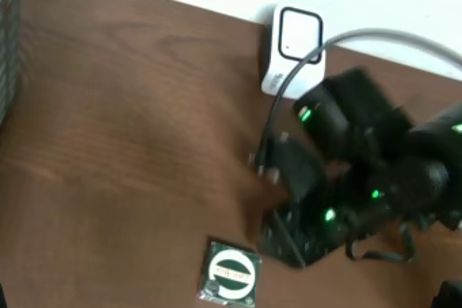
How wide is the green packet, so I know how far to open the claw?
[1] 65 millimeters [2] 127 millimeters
[1]
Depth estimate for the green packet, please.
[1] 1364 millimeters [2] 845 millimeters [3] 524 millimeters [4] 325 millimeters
[3]
